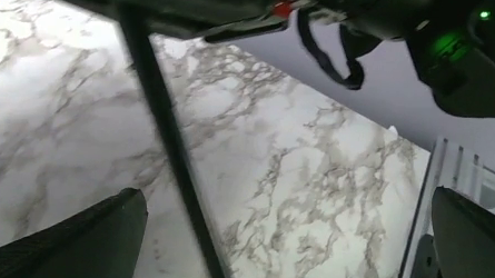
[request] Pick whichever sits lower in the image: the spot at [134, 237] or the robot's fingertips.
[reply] In the image, the spot at [134, 237] appears lower than the robot's fingertips.
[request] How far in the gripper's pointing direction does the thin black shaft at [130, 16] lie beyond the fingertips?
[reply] That'd be 45 mm.
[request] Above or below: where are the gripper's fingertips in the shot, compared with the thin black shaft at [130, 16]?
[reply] The gripper's fingertips appear below the thin black shaft at [130, 16] in the shot.
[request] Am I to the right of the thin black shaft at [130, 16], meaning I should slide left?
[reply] yes
